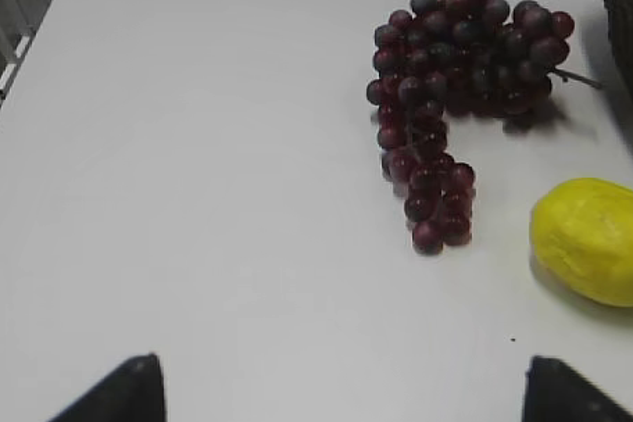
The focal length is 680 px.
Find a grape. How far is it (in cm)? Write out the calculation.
Position in the image: (458, 83)
Edge pixels: (387, 178), (531, 0)
Span in the image = sqrt((531 - 387)**2 + (178 - 0)**2) = 229 px
Real span ~ 14.9 cm
Depth = focal length * real span / span in the image = 680 * 14.9 / 229 = 44.2 cm
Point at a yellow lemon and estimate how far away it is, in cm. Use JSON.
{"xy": [607, 243], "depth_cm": 35.2}
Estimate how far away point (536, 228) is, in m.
0.380
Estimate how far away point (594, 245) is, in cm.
35.4
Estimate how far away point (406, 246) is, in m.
0.422
